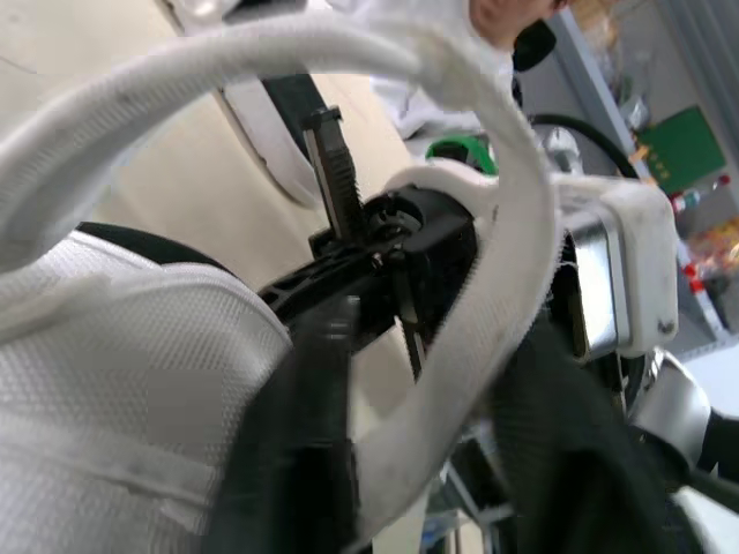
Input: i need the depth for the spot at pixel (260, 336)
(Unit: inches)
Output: 4.1 in.
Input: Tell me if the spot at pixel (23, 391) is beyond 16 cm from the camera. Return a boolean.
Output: False
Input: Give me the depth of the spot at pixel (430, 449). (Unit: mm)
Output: 70 mm.
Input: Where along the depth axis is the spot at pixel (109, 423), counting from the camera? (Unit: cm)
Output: 7.2 cm.
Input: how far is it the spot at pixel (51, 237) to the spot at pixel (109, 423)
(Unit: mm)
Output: 30 mm.
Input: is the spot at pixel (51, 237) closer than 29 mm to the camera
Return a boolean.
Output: False
